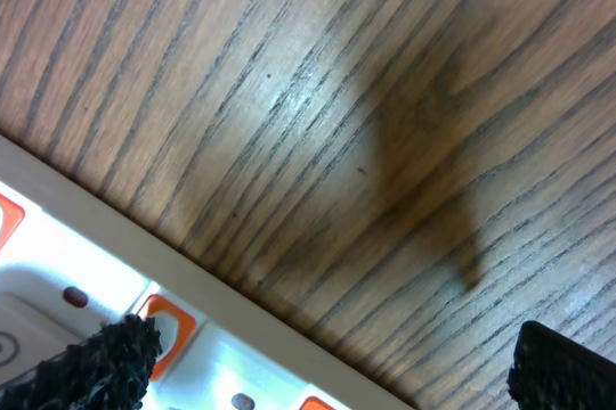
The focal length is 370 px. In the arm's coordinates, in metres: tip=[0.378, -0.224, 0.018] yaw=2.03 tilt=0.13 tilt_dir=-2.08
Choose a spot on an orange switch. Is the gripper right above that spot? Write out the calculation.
Orange switch: pixel (13, 218)
Going straight down, the gripper lands at: (343, 290)
Error right in the image ≈ -0.086 m
Error up in the image ≈ 0.028 m
Image right, in the arm's axes = (cos(yaw), sin(yaw)) = (cos(2.03), sin(2.03)) = (-0.443, 0.896)
Image up, in the arm's axes = (-sin(yaw), cos(yaw)) = (-0.896, -0.443)
Move = error right · image right + error up · image up = -0.086 · (-0.443, 0.896) + 0.028 · (-0.896, -0.443) = (0.013, -0.089) m
Target = tip + move = (0.378, -0.224) + (0.013, -0.089) = (0.391, -0.313) m
Distance to move = √(0.013² + (-0.089)²) = 0.090 m
Lined up (within 0.02 m)? 0.090 ≥ 0.02, so no
